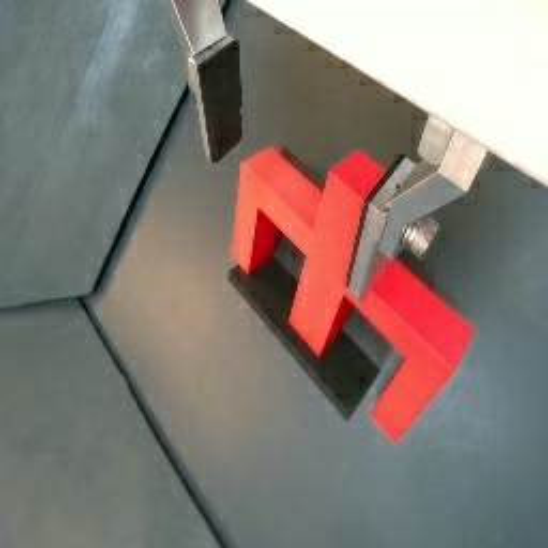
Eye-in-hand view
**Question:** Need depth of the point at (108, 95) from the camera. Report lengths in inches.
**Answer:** Roughly 12.6 in from the viewpoint.

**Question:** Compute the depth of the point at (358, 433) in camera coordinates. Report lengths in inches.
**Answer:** I'd estimate 9.8 in.

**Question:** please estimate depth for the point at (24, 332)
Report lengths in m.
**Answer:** Its depth is about 0.353 m.

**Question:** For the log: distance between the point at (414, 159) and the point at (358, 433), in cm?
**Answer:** Close to 15.9 cm.

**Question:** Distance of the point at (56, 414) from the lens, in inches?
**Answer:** It's about 12.5 in away.

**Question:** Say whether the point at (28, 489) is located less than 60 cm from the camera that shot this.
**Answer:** Yes.

